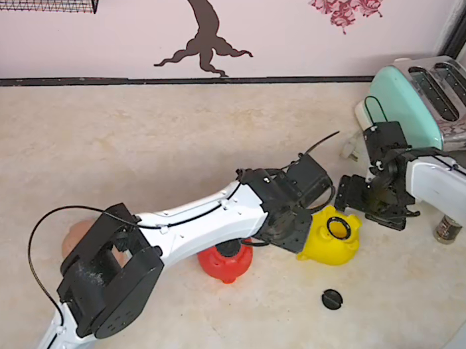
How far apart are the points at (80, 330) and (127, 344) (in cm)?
33.9
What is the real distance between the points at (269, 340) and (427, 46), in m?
0.837
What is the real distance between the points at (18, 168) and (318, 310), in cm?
68.8
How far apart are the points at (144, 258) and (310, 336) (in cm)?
48.6
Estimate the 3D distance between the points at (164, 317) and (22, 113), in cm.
60.6
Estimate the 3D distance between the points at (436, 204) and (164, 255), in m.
0.372
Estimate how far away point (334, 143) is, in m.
1.107
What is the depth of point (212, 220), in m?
0.579
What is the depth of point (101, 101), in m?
1.212
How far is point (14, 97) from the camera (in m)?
1.217
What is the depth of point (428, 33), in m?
1.216
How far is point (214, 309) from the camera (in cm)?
87.2
